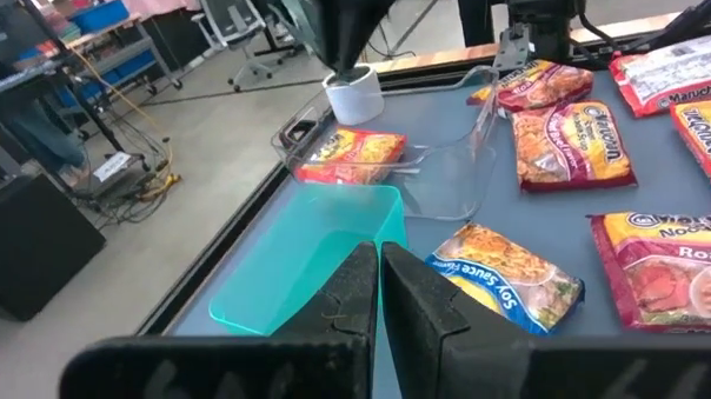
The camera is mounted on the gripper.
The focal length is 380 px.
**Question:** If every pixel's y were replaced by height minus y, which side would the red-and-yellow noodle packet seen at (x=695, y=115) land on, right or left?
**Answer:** Right.

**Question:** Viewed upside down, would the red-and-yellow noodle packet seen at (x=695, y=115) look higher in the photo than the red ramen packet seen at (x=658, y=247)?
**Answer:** No.

